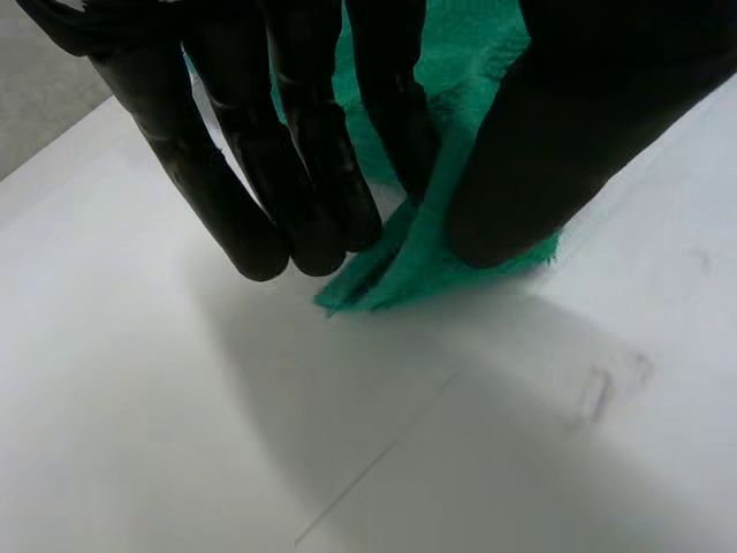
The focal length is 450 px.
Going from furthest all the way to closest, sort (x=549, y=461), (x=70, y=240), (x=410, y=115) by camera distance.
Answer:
1. (x=70, y=240)
2. (x=410, y=115)
3. (x=549, y=461)

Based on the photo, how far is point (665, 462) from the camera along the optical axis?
3.69 inches

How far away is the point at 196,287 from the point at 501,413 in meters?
0.142

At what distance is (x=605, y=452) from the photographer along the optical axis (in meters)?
0.098

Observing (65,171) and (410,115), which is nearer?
(410,115)

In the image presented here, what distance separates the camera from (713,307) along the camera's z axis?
108 millimetres

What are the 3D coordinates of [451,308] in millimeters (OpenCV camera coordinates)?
(24, 8, 135)

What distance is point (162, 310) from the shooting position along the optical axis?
0.198m

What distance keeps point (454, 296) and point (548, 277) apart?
2.7 centimetres

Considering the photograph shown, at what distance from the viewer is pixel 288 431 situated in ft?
0.436

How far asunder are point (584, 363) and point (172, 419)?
13.2cm

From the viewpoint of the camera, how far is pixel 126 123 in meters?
0.402

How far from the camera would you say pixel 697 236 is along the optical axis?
0.395 ft

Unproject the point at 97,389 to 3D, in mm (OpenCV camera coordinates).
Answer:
(-111, 45, 182)

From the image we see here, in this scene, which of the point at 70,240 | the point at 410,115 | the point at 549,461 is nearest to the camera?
the point at 549,461

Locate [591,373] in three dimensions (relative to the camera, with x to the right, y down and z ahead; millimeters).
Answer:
(54, 23, 109)

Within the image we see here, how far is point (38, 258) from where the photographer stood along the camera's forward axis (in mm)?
291

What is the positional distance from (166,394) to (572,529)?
13.7cm

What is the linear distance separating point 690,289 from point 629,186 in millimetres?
40

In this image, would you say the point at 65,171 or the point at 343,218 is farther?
the point at 65,171

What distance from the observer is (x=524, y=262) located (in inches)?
5.24

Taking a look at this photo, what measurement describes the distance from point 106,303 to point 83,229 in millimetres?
98

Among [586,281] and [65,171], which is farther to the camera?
[65,171]
